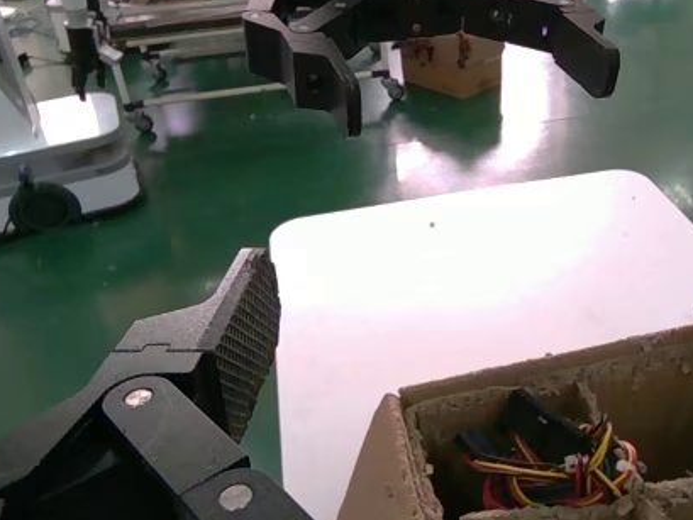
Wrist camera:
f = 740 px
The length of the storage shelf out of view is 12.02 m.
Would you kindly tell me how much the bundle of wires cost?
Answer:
I'm sorry, but the price of the wires can't be told from this photo.
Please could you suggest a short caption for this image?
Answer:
A robotic gripper near a white table and an open cardboard box of wires.
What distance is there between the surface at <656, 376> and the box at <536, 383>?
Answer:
0.079 m
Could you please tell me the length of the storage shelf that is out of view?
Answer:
The storage shelf is 12.02 m long.
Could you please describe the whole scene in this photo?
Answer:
Black gripper parts reach in from the left and the top, above a white table with rounded corners. An open cardboard box at the lower right holds a bundle of colourful wires and some black parts. Behind the table is a shiny green floor with wheeled equipment and another brown box.
